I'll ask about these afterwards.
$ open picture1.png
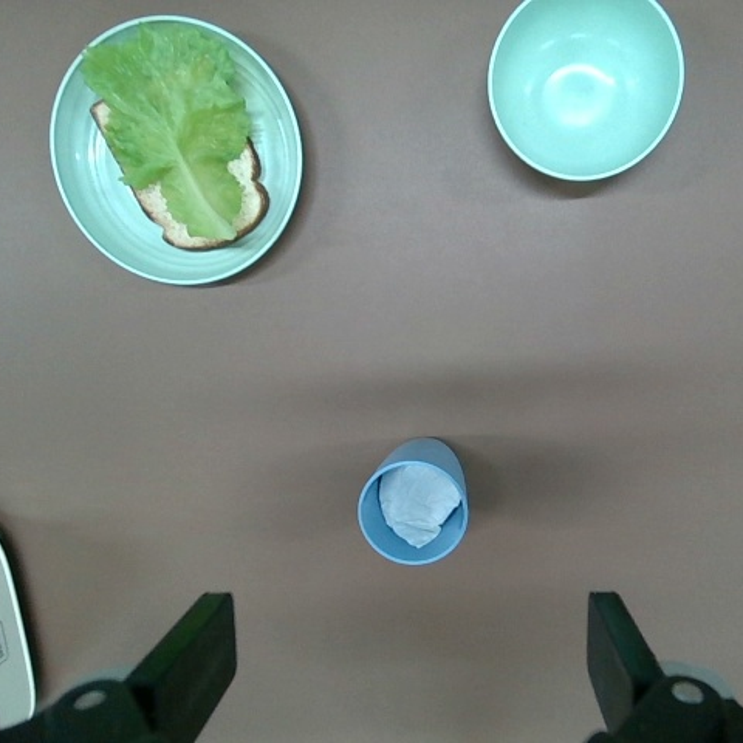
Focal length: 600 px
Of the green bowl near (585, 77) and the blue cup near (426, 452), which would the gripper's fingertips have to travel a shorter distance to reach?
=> The blue cup
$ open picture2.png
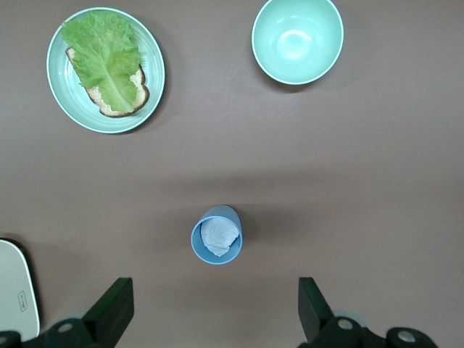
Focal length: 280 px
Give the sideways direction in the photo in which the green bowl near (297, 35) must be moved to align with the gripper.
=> Left
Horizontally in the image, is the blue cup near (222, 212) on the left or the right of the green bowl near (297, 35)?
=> Left
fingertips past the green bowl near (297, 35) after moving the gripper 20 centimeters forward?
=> No
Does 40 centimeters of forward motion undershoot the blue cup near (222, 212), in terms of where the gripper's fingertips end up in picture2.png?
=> No
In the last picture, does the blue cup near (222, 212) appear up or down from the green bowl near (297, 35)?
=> Down
